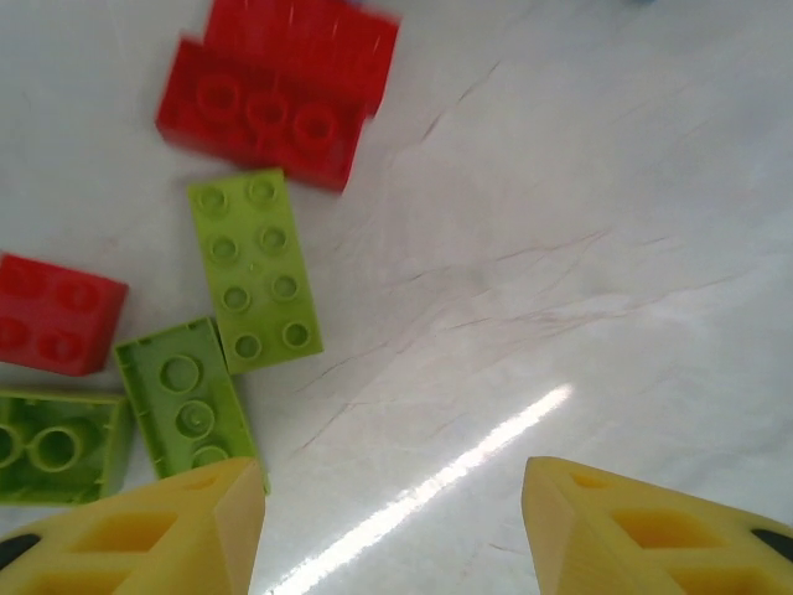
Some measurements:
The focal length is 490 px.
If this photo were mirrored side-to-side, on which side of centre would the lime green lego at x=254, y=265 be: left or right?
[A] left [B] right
B
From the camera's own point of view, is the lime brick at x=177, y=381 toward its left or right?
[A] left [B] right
A
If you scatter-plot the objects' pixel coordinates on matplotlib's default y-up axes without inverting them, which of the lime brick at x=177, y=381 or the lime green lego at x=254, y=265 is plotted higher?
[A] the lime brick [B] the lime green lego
A
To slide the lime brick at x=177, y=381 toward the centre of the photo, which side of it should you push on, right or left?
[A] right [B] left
B
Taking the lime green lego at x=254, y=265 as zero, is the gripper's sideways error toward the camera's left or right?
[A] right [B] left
A
